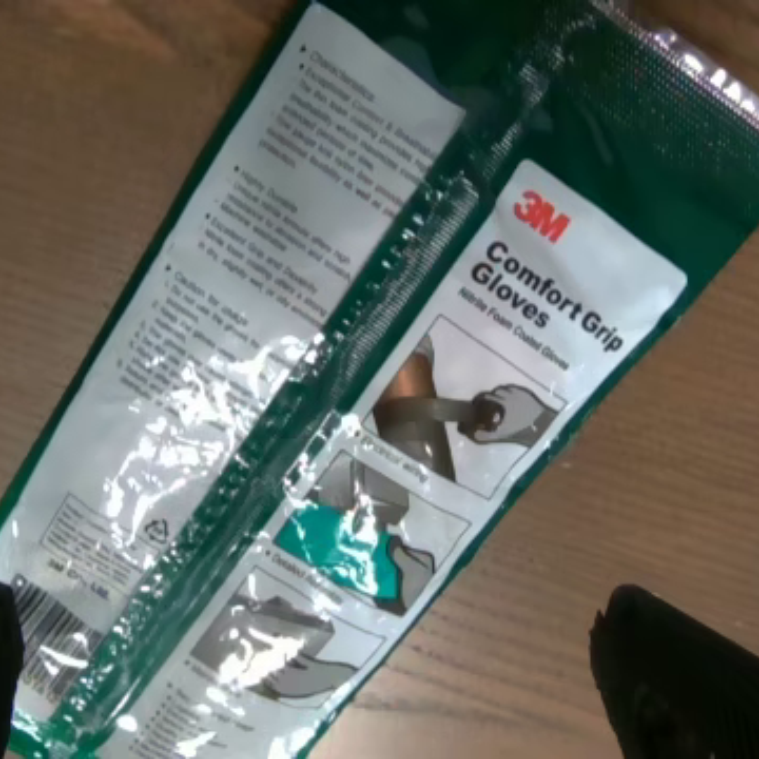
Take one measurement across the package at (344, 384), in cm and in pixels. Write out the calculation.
Actual size ≈ 13.8 cm
Opposite edges: (162, 227), (499, 518)
Apparent size = √((499 - 162)² + (518 - 227)²) = 445 px
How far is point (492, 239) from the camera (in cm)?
19.4
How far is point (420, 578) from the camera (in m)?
0.225
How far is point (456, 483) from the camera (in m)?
0.212
